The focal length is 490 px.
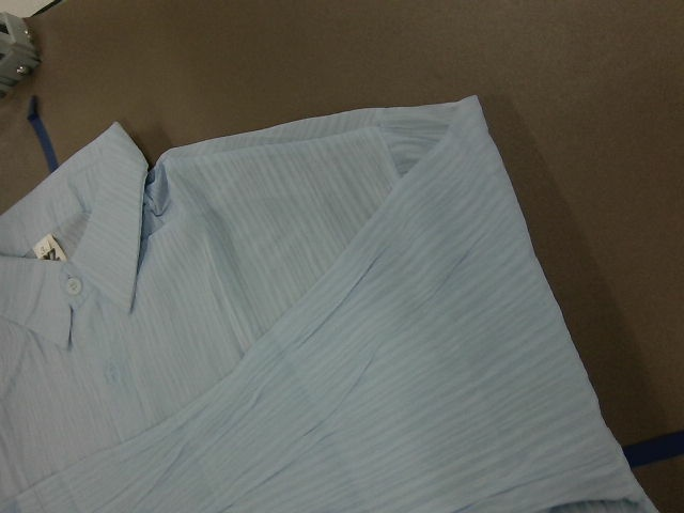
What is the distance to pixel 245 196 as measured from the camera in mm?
301

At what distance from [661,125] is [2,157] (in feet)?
1.458

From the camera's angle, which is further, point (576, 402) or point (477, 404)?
point (477, 404)

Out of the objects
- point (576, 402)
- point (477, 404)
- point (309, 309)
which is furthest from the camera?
point (309, 309)

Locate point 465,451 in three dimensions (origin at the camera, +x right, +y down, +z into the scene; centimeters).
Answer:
(6.0, 9.7, 24.4)

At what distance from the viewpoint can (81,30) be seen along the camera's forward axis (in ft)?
1.162

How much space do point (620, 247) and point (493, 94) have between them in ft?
0.311

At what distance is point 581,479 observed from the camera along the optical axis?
21.4 cm

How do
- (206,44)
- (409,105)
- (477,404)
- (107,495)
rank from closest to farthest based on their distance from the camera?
(477,404), (409,105), (206,44), (107,495)

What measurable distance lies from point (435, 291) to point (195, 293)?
0.512 ft

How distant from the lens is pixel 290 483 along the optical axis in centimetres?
28.6

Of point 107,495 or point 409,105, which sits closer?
point 409,105

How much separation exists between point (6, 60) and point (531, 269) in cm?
37.7

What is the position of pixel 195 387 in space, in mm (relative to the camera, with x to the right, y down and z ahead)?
(-95, 85, 315)

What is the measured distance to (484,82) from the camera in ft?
0.813

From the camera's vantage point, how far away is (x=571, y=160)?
0.232 metres

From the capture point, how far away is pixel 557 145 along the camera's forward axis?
23.5cm

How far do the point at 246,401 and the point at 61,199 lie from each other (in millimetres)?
205

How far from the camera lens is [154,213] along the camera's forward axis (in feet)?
1.069

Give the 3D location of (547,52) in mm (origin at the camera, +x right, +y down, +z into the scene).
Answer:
(98, -97, 237)

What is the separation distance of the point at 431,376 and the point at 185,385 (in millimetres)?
162

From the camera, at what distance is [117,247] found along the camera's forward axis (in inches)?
13.29

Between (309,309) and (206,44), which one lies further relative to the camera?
(206,44)
